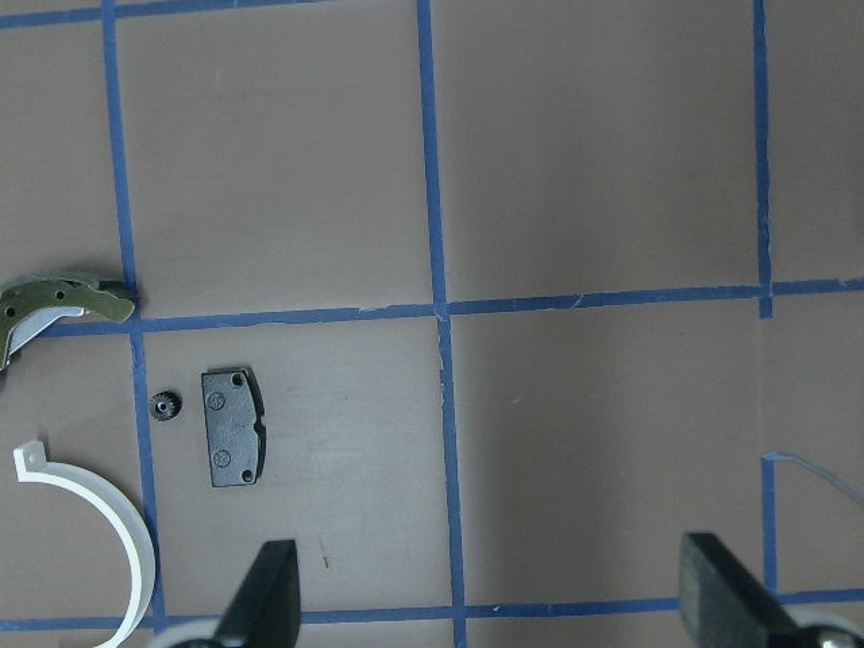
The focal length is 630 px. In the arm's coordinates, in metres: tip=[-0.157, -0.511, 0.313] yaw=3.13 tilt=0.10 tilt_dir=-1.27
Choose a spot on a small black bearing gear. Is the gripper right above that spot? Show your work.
Small black bearing gear: at (166, 404)
Going straight down, the gripper lands at: (469, 393)
Offset right in the image: about -0.232 m
Offset up in the image: about -0.005 m
Image right, in the arm's axes = (cos(yaw), sin(yaw)) = (cos(3.13), sin(3.13)) = (-1.000, 0.012)
Image up, in the arm's axes = (-sin(yaw), cos(yaw)) = (-0.012, -1.000)
Move = offset right * image right + offset up * image up = -0.232 * (-1.000, 0.012) + (-0.005) * (-0.012, -1.000) = (0.232, 0.002) m
Goal = tip + move = (-0.157, -0.511) + (0.232, 0.002) = (0.075, -0.509) m
Length of the move = sqrt(0.232^2 + 0.002^2) = 0.232 m
Lined up (within 0.02 m)? 0.232 >= 0.02, so no
